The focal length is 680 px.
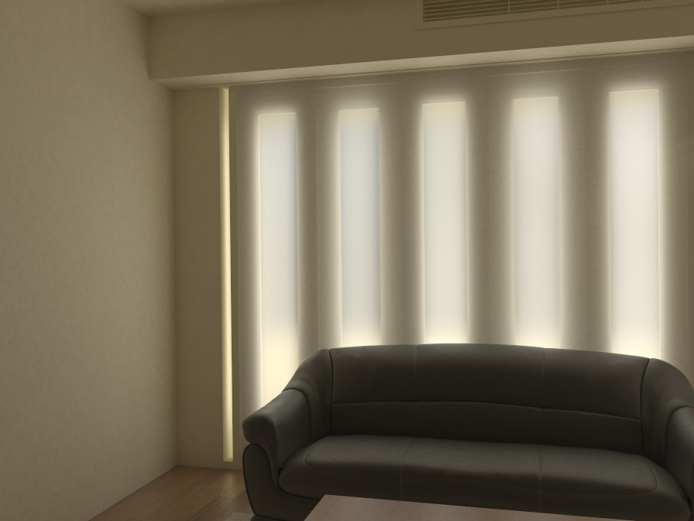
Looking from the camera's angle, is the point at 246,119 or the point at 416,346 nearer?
the point at 416,346

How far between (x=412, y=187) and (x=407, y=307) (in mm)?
761

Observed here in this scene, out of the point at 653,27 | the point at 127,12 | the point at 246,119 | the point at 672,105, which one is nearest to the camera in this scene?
the point at 653,27

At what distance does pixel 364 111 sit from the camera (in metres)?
4.32

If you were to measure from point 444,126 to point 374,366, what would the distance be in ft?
5.02

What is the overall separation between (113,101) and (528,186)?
253 centimetres

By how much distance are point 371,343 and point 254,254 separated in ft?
3.21

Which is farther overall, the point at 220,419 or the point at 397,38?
the point at 220,419

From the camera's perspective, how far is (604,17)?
3.68 metres

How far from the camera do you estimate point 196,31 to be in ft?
14.1

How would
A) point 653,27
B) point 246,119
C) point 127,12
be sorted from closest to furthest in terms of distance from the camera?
point 653,27 < point 127,12 < point 246,119

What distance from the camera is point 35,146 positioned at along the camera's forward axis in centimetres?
338

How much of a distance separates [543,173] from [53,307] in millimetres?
2849

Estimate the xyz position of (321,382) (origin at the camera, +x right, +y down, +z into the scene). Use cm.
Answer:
(-15, 72, 403)

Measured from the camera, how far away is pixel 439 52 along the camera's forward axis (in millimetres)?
3916

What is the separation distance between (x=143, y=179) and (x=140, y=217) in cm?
25

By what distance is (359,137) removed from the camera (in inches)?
171

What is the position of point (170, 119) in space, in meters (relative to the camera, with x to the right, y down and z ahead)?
(-1.22, -0.97, 4.65)

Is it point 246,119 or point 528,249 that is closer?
point 528,249

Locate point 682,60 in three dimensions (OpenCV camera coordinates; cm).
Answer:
(191, -114, 384)

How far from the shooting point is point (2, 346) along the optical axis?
125 inches

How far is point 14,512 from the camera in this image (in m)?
3.23

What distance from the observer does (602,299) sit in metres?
3.98
